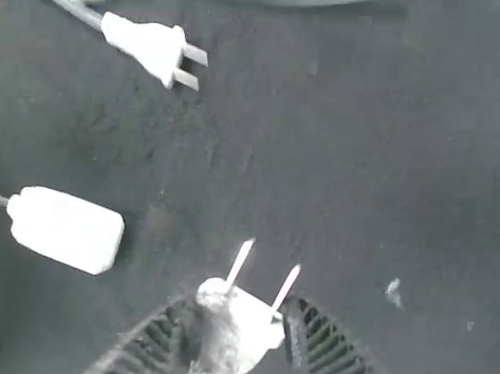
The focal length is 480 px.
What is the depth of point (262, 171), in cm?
26.1
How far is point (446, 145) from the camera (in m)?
0.26
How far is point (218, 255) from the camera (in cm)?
26.7
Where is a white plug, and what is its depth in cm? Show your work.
Pixel: (159, 47)
Opposite edges: (141, 64), (170, 27)
Span in pixels = sqrt((170 - 141)**2 + (64 - 27)**2) = 47 px
Real span ~ 2.4 cm
Distance from the camera = focal length * real span / span in pixels = 480 * 2.4 / 47 = 24.5 cm
